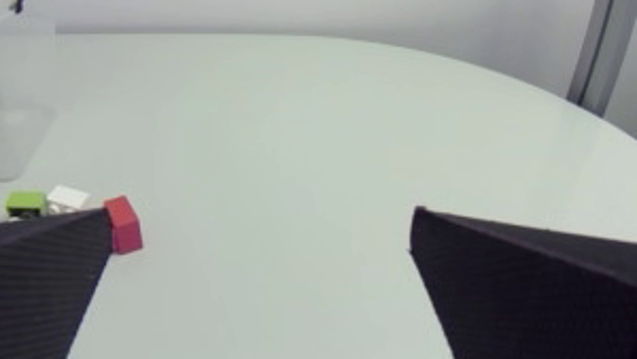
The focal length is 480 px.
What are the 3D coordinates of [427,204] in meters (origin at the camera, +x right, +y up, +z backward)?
(0.101, -0.025, -0.439)

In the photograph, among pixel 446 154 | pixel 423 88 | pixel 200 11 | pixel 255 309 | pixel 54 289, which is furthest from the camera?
pixel 200 11

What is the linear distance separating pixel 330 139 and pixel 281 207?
0.404 feet

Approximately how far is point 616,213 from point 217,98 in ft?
1.553

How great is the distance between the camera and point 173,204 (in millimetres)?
400

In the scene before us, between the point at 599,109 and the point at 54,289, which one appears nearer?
the point at 54,289

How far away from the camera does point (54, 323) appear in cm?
7.3

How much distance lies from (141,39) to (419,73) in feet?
1.366

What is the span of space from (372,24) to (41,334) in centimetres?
77.2

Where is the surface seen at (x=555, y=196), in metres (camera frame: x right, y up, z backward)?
(0.247, -0.026, -0.464)

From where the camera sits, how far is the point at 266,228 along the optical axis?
1.294 feet

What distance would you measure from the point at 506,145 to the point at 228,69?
367 millimetres

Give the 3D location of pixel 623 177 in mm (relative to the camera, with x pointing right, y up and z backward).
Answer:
(368, -13, -502)

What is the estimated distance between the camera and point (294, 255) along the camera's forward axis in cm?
37.3

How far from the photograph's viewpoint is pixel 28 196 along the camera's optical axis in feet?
1.099

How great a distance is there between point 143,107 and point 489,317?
1.664 ft

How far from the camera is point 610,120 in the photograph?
3.236 feet

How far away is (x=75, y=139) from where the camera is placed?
45.5 cm

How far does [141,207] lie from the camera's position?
394mm

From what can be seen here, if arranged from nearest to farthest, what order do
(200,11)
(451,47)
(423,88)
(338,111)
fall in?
(338,111) < (423,88) < (200,11) < (451,47)

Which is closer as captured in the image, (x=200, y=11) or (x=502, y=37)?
(x=200, y=11)

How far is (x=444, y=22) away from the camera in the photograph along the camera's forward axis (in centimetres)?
79.5

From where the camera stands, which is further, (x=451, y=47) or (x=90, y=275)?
(x=451, y=47)
